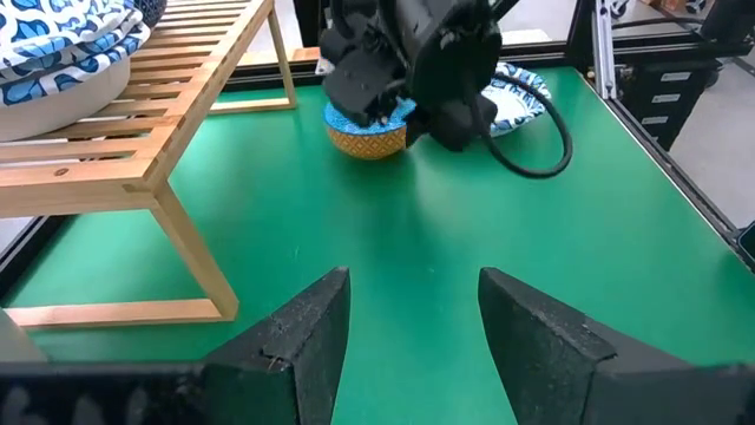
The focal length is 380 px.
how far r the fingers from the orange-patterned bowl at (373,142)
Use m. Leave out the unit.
0.355

